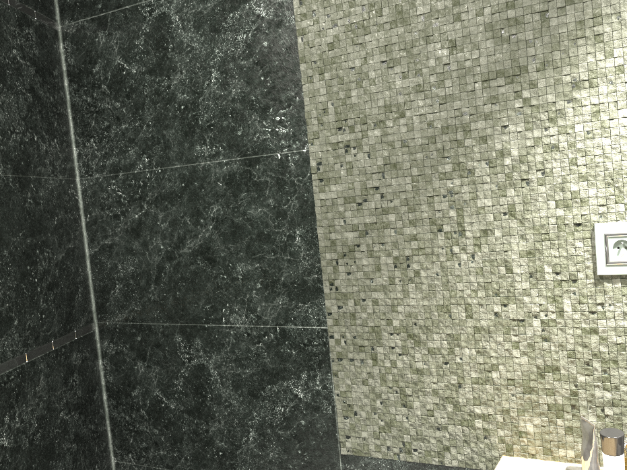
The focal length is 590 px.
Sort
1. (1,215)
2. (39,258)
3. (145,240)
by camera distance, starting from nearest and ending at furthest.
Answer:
(1,215), (39,258), (145,240)

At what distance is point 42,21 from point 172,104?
1.92ft

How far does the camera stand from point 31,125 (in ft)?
6.90

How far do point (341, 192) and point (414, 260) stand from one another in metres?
0.30

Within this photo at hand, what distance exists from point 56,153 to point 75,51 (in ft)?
1.27

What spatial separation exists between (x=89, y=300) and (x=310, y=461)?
3.49 feet

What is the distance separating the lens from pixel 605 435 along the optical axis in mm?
1213

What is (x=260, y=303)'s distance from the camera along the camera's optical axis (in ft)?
6.44

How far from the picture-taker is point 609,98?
1330mm

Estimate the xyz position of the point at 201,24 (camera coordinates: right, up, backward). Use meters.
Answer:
(-0.35, 0.68, -1.98)

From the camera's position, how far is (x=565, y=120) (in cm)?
139

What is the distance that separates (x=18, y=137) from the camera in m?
2.03

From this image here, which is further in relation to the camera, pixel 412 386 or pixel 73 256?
pixel 73 256

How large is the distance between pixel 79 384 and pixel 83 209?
2.11ft

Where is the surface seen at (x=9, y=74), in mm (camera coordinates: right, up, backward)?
(-945, 505, -2009)

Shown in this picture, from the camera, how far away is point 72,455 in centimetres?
216

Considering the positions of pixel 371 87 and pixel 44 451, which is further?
pixel 44 451

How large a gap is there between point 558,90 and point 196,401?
159 cm

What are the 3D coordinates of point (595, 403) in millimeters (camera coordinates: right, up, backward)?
(714, -430, -1415)

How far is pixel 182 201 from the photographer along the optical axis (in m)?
2.10

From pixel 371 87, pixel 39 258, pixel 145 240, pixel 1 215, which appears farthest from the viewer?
pixel 145 240

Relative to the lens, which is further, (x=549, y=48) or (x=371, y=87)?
(x=371, y=87)

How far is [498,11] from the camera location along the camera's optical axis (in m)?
1.45
